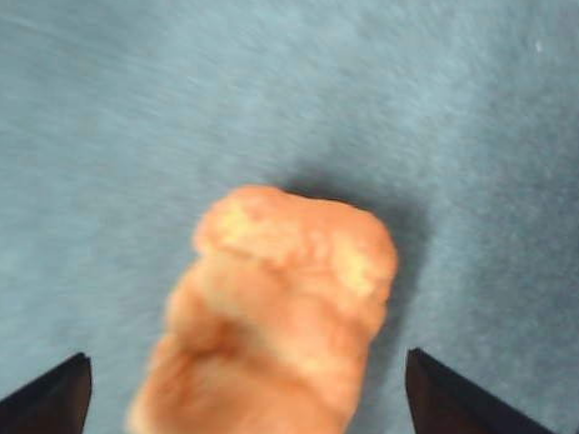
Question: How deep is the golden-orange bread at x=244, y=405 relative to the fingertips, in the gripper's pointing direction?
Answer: approx. 0.8cm

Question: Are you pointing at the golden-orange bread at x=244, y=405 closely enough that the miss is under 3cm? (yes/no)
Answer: yes

